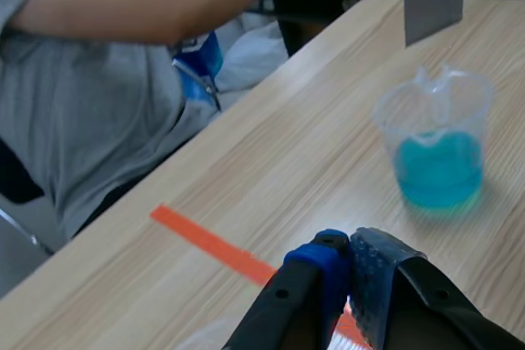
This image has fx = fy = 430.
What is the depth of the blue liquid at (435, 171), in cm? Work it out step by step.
Real span ≈ 6.9 cm
Opposite edges: (397, 178), (482, 164)
Apparent span = √((482 - 397)² + (178 - 164)²) = 86 px
Distance from the camera = focal length × real span / apparent span = 430 × 6.9 / 86 = 34.5 cm
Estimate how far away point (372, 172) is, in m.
0.433
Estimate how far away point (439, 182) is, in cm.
34.6
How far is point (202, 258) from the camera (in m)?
0.412
